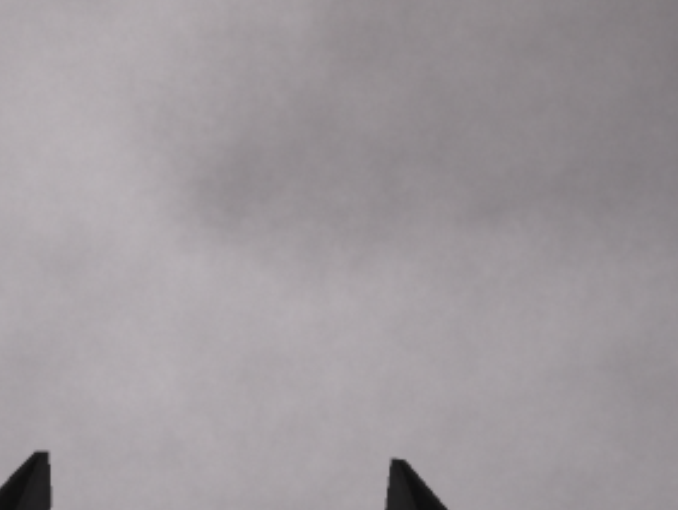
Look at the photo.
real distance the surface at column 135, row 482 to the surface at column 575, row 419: 0.202 m.
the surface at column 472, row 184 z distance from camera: 0.278 m.
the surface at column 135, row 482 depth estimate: 0.302 m.
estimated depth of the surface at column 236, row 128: 0.252 m.
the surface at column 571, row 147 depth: 0.280 m.
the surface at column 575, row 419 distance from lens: 0.329 m.
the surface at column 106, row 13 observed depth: 0.228 m.
